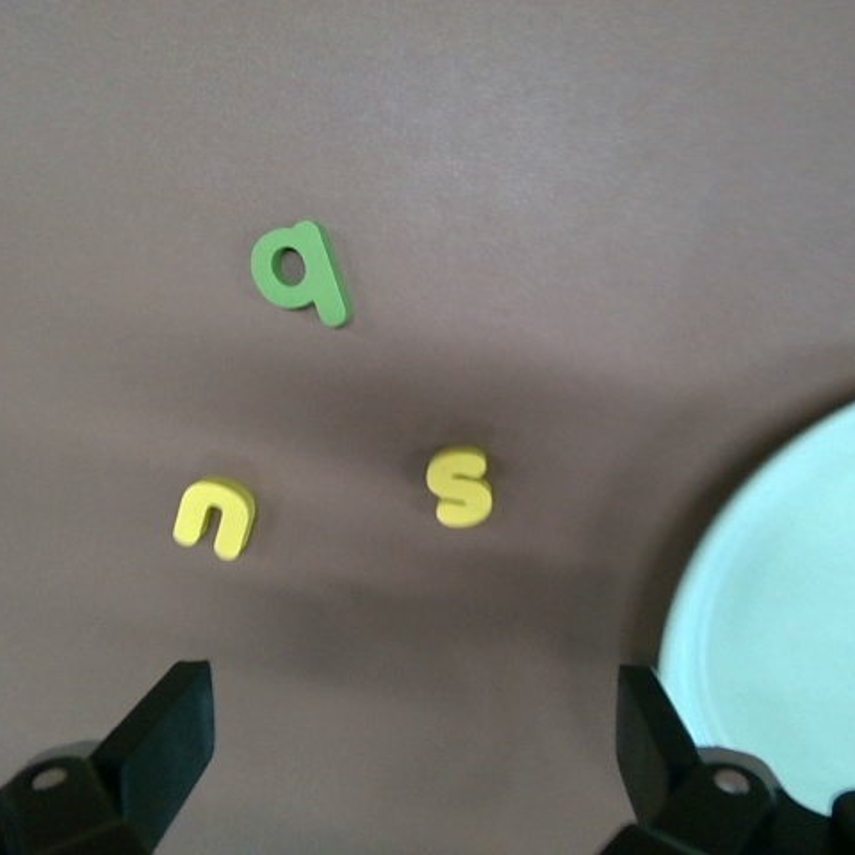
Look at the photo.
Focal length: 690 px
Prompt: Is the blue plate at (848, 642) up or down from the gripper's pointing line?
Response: Down

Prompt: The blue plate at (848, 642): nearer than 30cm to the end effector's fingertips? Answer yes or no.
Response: Yes

